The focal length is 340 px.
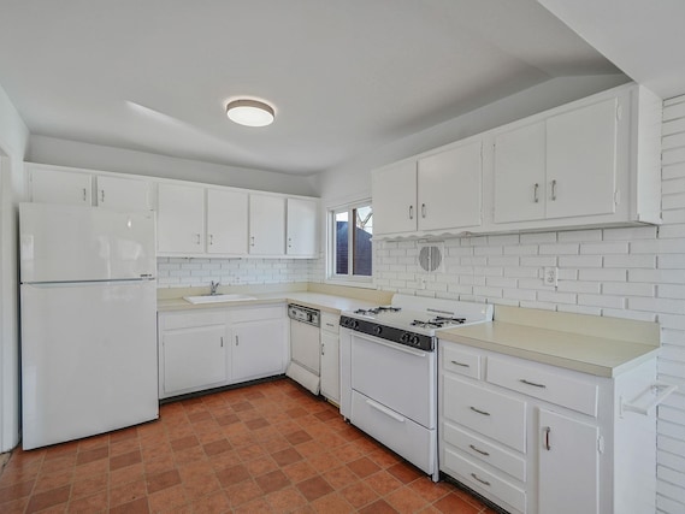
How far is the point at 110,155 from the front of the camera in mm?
3199

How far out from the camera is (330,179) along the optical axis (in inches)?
162

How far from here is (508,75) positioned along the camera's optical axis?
204 cm

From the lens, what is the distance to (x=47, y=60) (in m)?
1.78

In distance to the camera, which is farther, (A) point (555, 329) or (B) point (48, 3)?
(A) point (555, 329)

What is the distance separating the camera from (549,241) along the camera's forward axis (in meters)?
2.11

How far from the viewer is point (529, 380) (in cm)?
161

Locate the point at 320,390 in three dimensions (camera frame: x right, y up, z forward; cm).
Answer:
(-21, -123, 308)

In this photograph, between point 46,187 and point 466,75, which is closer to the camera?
point 466,75

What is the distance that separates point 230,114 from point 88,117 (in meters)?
1.18

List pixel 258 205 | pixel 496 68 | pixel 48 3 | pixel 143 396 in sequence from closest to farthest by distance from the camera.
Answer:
pixel 48 3 < pixel 496 68 < pixel 143 396 < pixel 258 205

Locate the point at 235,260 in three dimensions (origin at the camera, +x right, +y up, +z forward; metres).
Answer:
(-1.26, -0.04, 3.88)

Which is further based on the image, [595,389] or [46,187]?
[46,187]

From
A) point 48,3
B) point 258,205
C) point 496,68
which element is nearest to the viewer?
point 48,3

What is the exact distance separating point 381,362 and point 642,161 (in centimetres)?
176

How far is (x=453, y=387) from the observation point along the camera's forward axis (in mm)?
1946

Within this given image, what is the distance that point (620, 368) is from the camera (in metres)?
1.38

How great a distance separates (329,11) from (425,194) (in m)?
1.41

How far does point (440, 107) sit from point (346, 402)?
2.35 meters

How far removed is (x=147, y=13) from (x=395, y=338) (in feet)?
7.03

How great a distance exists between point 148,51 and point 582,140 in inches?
88.9

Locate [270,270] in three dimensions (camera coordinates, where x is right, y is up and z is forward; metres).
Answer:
(-0.92, -0.17, 4.19)

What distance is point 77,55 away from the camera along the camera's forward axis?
5.71 ft
